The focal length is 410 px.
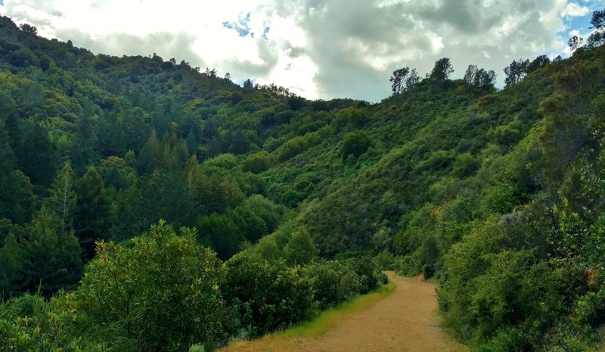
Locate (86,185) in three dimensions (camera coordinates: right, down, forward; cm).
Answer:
(-2352, 99, 4516)

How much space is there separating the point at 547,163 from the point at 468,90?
213 ft

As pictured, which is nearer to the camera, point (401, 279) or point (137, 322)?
point (137, 322)

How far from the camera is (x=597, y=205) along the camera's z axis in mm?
5980

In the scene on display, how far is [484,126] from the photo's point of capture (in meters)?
46.1

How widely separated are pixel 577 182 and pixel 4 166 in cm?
5207

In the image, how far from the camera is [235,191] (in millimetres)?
66125

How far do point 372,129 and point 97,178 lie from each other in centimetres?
4649

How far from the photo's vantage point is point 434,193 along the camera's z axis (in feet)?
125

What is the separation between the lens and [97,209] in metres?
44.9

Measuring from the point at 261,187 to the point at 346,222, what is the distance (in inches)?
1495

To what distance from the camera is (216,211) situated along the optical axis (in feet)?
200

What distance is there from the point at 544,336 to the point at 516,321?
1314mm

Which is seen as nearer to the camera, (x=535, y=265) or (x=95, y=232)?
(x=535, y=265)

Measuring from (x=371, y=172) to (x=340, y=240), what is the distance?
12.2 metres

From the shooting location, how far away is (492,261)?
10320 millimetres

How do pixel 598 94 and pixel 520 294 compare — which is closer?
pixel 520 294

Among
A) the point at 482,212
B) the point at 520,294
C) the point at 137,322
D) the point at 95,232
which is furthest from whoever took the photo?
the point at 95,232

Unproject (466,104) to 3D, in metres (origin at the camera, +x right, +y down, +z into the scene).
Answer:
(26.08, -11.27, 65.75)

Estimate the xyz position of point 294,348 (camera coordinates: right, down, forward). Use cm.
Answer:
(-20, 434, 1045)

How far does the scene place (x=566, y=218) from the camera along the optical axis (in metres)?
5.45

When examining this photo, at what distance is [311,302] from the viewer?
45.7 ft

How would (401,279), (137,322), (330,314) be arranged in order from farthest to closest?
(401,279), (330,314), (137,322)
